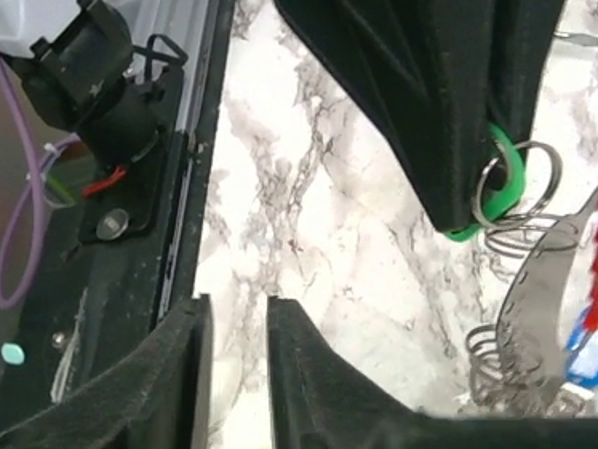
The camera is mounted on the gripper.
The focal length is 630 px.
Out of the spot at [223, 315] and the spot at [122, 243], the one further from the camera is the spot at [122, 243].
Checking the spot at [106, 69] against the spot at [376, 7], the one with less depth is the spot at [376, 7].
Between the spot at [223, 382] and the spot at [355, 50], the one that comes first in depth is the spot at [355, 50].
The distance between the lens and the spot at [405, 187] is 42.6 cm.
